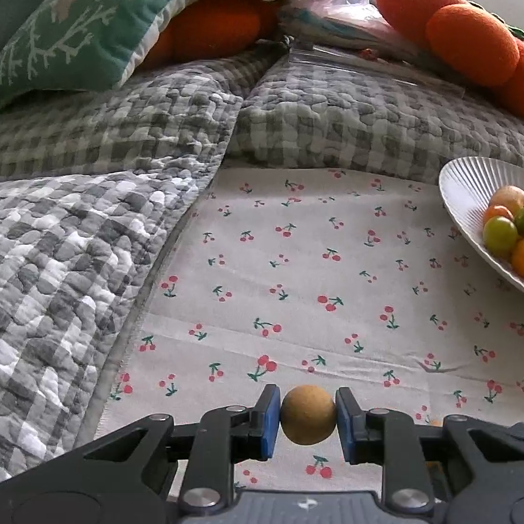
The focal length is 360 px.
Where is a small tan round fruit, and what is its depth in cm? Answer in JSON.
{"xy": [308, 409], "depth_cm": 13.6}
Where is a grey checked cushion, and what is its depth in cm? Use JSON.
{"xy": [308, 115], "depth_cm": 30.3}
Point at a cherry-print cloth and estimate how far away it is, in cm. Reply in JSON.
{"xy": [329, 278], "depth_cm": 25.4}
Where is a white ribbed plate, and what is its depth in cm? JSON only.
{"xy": [469, 182], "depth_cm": 30.2}
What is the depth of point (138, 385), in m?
0.191
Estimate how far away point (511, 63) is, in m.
0.310
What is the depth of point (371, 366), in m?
0.215
